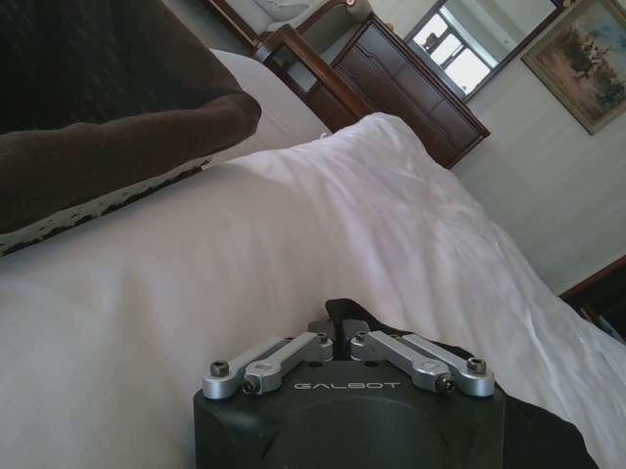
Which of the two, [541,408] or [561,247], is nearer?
[541,408]

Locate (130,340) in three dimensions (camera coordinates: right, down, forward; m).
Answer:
(-0.056, 0.030, 0.115)

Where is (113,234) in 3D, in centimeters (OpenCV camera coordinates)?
(-7.7, -0.2, 14.7)

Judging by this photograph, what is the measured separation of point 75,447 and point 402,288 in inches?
11.57

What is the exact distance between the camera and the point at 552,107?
9.287ft

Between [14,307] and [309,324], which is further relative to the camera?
[309,324]

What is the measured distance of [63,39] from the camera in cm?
29.2

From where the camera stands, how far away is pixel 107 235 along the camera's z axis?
0.145 meters

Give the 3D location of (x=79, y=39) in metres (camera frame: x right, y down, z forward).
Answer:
(-0.180, -0.154, 0.292)

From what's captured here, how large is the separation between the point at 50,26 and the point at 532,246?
11.677 ft

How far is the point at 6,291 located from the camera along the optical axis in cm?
10.7

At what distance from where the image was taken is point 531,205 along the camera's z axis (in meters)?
3.101

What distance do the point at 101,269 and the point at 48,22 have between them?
268 millimetres

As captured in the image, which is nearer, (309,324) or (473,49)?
(309,324)

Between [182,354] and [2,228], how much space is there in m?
0.067

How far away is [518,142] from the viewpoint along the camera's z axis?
296.3 cm

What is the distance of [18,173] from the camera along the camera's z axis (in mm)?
115

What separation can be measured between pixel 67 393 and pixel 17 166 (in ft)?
0.227

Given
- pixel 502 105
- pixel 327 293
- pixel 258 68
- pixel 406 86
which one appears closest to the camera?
pixel 327 293

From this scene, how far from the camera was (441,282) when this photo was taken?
1.460 feet

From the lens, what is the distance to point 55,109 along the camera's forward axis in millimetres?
308

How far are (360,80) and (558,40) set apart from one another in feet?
4.643

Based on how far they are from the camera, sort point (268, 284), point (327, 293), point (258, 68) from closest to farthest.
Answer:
1. point (268, 284)
2. point (327, 293)
3. point (258, 68)
